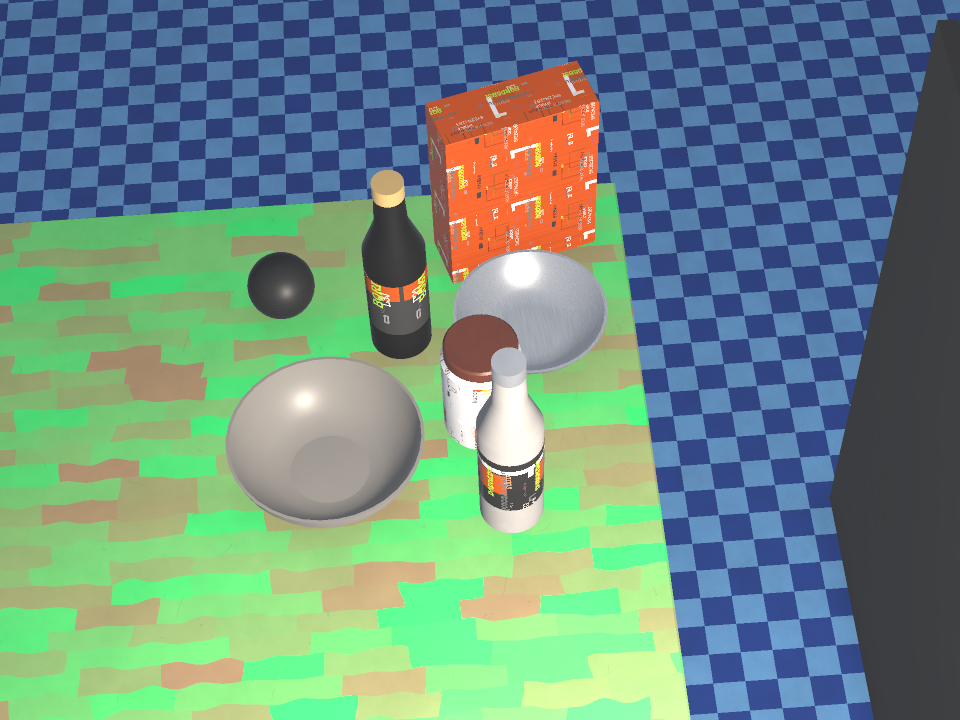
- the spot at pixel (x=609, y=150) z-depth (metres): 3.03
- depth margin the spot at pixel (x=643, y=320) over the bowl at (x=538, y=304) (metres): 0.85
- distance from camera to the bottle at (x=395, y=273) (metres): 1.85
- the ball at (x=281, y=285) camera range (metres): 1.94
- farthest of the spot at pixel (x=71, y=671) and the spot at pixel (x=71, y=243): spot at pixel (x=71, y=243)
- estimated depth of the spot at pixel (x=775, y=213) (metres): 2.95
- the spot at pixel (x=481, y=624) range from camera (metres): 1.79
